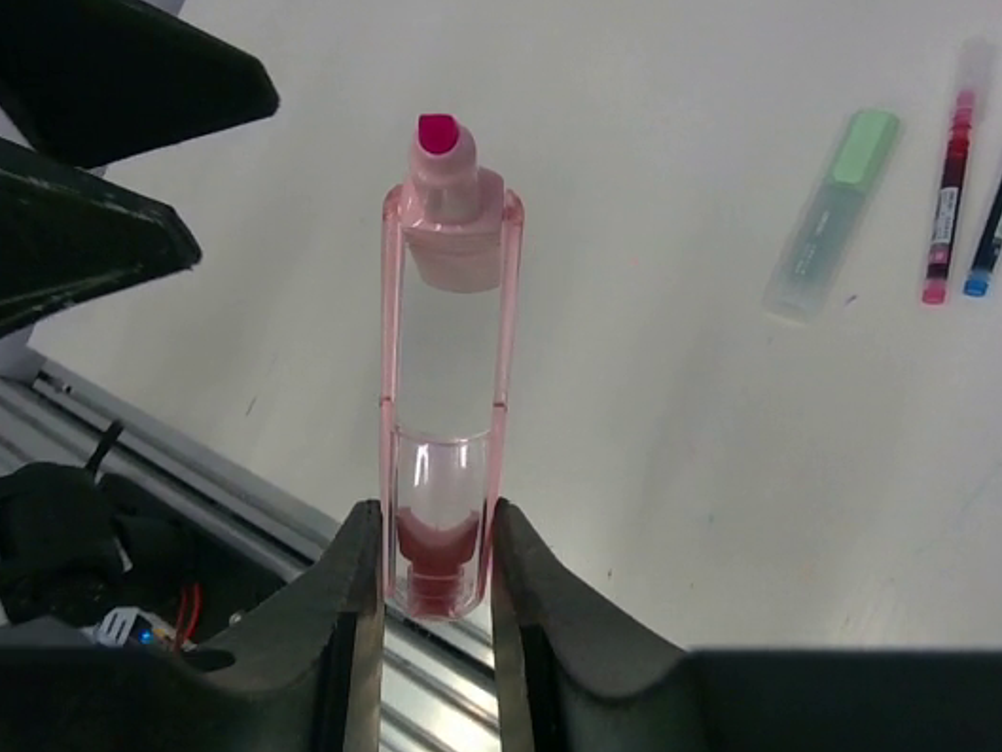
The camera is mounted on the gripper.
Is the pink translucent tube or the green pen near (802,283) the nearer one? -> the pink translucent tube
How wide is the green pen near (802,283), so I know how far to open the claw? -> about 1.0 inches
How broad is the pink translucent tube? -> about 0.9 inches
Which has the bigger maximum extent, the pink translucent tube or the green pen near (802,283)? -> the green pen
